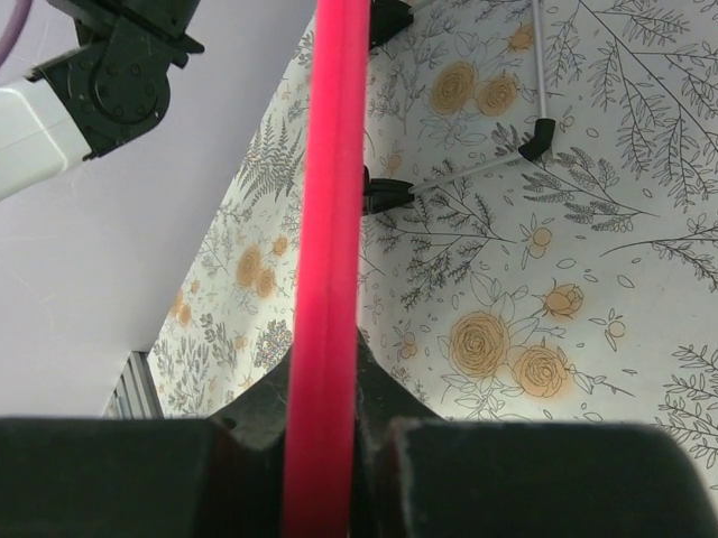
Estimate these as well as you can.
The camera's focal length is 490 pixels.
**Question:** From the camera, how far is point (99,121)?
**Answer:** ~28.4 cm.

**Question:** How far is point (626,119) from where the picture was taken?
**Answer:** ~25.9 cm.

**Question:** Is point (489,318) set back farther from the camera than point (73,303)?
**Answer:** No.

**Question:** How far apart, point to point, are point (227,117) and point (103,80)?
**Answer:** ~30.1 cm.

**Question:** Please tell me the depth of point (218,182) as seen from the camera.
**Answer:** ~60.6 cm.

